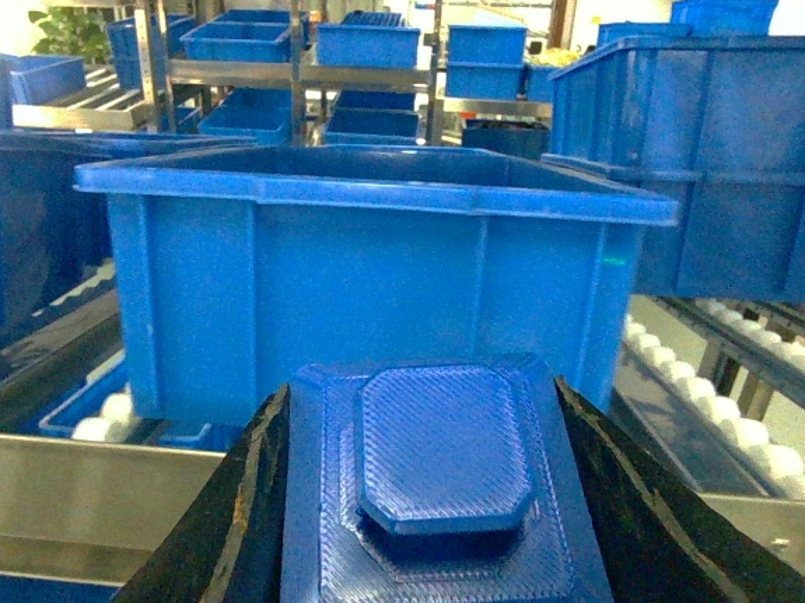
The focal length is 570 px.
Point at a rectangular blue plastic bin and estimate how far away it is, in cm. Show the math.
Pixel: (268, 260)
Edge pixels: (119, 292), (635, 268)
Span in pixels = sqrt((635 - 119)**2 + (292 - 268)**2) = 517 px
Physical span ~ 30.5 cm
Distance from the camera = focal length * physical span / span in pixels = 570 * 30.5 / 517 = 33.6 cm
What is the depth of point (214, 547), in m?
0.061
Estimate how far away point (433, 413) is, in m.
0.075
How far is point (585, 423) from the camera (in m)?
0.077
